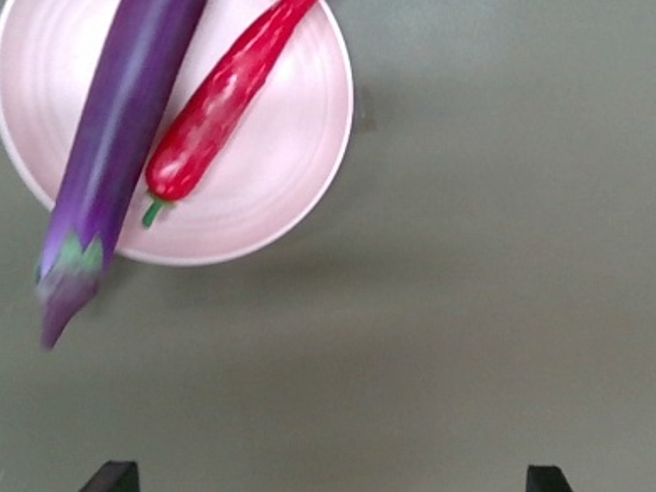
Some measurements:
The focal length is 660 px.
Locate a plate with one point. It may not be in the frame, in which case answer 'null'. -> x=288, y=163
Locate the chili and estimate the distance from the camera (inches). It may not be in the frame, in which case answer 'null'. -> x=229, y=97, 14.9 in
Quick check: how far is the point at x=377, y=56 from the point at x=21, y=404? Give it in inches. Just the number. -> 13.0
